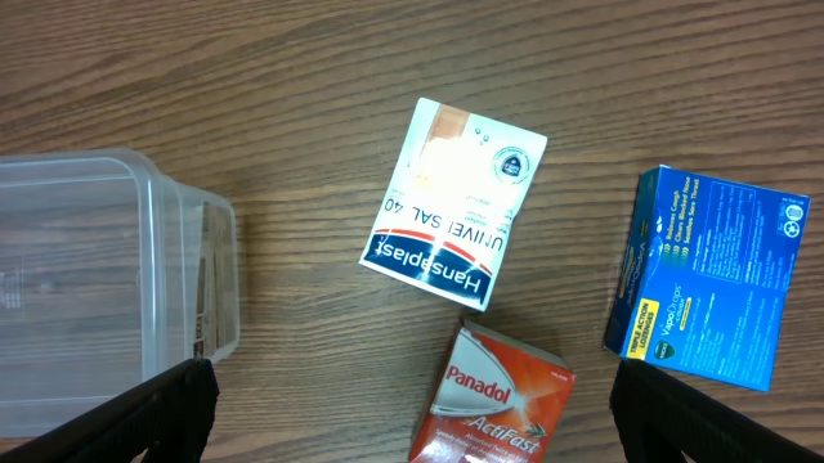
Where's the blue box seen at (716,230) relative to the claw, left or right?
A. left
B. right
B.

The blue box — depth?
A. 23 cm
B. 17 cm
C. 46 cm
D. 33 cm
A.

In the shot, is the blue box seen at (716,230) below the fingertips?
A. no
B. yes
A.

